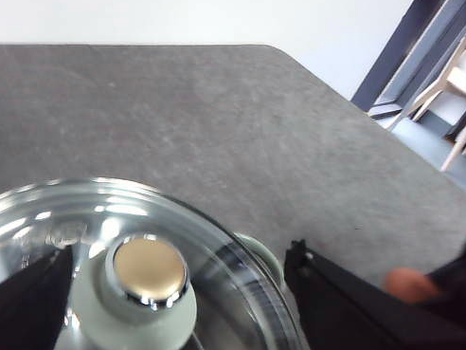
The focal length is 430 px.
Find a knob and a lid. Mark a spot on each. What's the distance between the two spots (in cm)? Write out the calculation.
Knob: pixel (149, 271), depth ≈ 22.3 cm
Lid: pixel (12, 247), depth ≈ 29.9 cm
Difference in the image plane ≈ 10.0 cm
Depth difference = 29.9 − 22.3 = 7.6 cm
Straight-line distance = √(difference in the image plane² + depth difference²) = √(10.0² + 7.6²) = 12.6 cm
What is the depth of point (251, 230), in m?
0.554
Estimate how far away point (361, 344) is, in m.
0.091
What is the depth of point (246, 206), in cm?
58.7
